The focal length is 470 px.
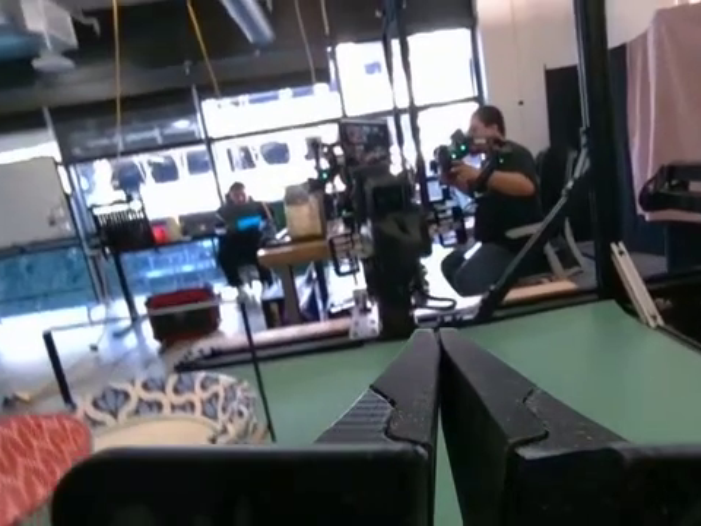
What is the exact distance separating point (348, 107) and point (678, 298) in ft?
12.41

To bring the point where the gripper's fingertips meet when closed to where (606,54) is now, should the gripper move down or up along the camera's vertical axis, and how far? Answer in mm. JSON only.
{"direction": "up", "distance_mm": 341}

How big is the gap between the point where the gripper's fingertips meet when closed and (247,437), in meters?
0.33

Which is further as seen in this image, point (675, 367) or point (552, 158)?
point (552, 158)

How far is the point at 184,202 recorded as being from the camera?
177.21 inches

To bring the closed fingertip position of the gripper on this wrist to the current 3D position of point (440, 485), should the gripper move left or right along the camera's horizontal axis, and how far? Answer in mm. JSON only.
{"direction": "right", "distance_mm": 60}

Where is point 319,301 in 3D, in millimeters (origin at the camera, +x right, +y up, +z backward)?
(-213, -275, -3388)

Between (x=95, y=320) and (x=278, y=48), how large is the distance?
289.7 centimetres

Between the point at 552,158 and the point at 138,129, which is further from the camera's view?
the point at 138,129

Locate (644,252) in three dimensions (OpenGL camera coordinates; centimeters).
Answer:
(251.1, 9.4, -381.0)

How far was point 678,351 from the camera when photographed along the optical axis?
0.57 meters

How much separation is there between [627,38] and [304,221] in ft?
9.50

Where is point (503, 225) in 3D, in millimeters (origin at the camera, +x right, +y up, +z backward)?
(809, 197, -2439)

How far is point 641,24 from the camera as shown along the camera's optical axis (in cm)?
312.1

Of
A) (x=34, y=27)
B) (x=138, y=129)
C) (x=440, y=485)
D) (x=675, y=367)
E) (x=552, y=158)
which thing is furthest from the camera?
(x=138, y=129)

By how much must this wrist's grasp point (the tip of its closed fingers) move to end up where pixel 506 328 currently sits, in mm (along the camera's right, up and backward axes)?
(233, -85, -637)

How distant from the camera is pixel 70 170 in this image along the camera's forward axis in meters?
4.49

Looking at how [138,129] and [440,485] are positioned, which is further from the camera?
[138,129]

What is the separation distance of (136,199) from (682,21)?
14.581ft

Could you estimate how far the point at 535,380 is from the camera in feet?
1.87

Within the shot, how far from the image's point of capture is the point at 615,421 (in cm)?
45.8

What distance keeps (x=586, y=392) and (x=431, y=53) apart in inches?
162.28

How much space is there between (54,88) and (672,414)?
521.2 cm

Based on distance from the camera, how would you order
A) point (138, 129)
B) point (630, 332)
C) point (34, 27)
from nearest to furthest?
point (630, 332) < point (34, 27) < point (138, 129)

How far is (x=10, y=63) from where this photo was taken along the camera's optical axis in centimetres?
439.4

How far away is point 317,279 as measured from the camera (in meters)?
3.44

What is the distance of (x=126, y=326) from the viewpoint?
4.61 m
